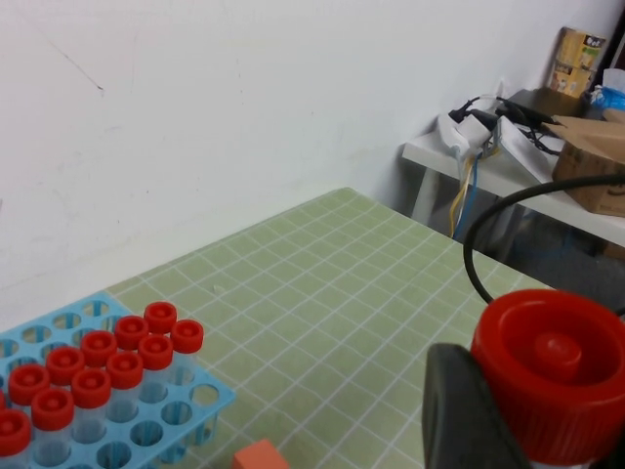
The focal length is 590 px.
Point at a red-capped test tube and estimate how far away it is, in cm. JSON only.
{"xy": [53, 403], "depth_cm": 42.8}
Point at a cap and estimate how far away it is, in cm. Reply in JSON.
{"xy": [124, 365], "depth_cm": 47.5}
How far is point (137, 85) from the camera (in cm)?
61.7
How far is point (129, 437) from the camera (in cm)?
48.3
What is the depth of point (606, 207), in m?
1.085
